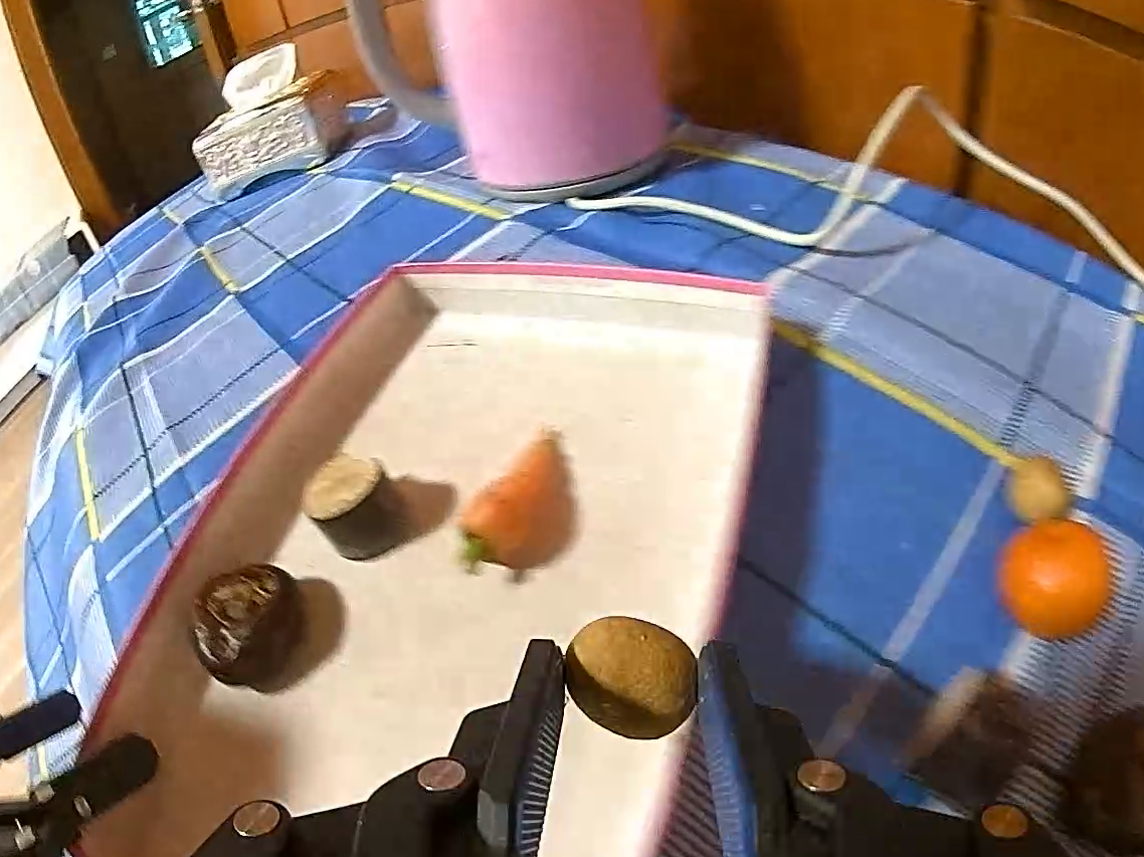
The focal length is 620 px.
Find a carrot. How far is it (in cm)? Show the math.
Position in the image: (516, 515)
Endpoints: (497, 478), (561, 545)
Span in the image = sqrt((561 - 497)**2 + (545 - 478)**2) = 93 px
Actual span ~ 3.2 cm
Depth = focal length * actual span / span in the image = 620 * 3.2 / 93 = 21.3 cm
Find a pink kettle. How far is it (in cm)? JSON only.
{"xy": [541, 23], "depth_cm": 28.6}
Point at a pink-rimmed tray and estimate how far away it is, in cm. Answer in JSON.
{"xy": [400, 283], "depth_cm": 28.9}
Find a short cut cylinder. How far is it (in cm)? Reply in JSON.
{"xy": [353, 507], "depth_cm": 19.6}
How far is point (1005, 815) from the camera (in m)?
0.06
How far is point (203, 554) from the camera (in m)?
0.20
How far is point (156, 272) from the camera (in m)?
0.47
